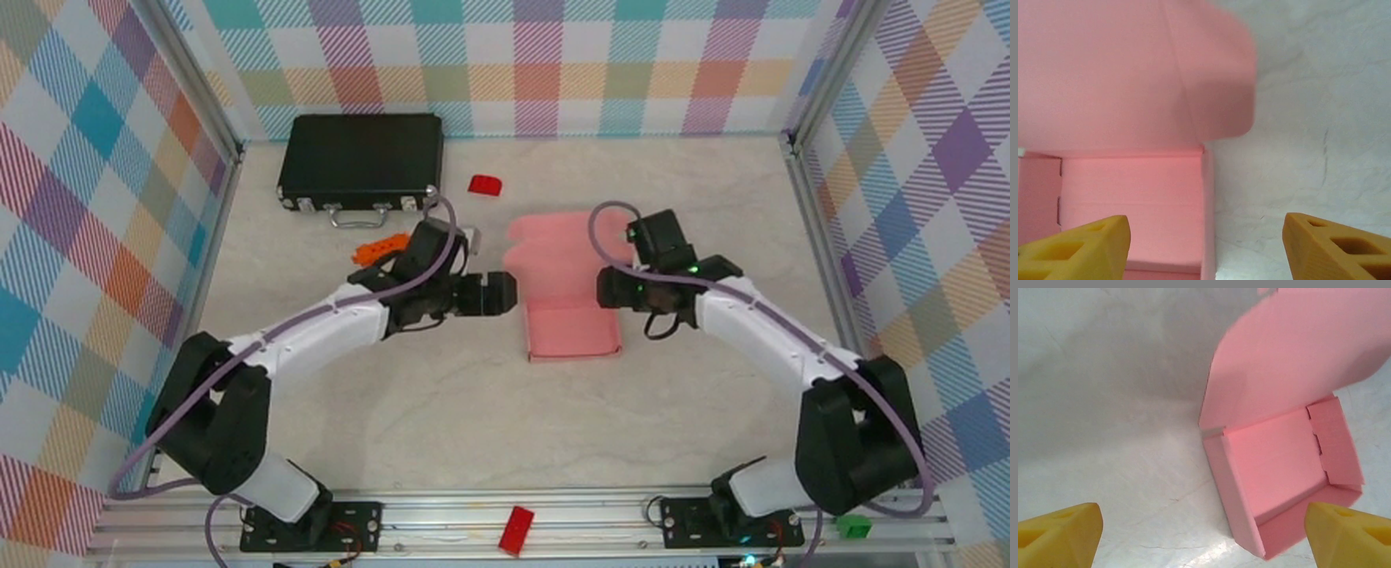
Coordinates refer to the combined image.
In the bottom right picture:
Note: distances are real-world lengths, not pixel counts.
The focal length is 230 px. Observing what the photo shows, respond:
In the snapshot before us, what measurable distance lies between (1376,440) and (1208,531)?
0.292 m

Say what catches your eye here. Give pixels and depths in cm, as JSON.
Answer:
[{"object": "paper box", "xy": [1278, 462], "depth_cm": 25.1}]

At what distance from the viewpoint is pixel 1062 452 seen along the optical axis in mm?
170

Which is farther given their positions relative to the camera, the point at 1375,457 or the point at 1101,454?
the point at 1375,457

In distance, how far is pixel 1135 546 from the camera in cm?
18.3

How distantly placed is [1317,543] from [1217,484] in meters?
0.135

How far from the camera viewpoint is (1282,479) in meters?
0.251

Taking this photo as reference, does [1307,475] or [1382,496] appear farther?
[1382,496]

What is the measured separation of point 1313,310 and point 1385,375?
338mm

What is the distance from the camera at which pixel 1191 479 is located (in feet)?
0.688

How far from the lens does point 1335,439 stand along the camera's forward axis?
10.07 inches

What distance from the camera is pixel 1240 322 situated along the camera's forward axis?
10.8 centimetres

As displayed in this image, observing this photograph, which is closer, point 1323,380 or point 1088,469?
point 1088,469

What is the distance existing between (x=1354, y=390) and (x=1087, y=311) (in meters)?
0.350

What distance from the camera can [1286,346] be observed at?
0.456ft

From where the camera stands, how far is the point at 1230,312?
25.3cm

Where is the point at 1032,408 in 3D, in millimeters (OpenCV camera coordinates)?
(-124, -15, 166)

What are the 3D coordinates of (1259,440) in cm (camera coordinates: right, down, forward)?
(6.2, 1.3, 24.5)
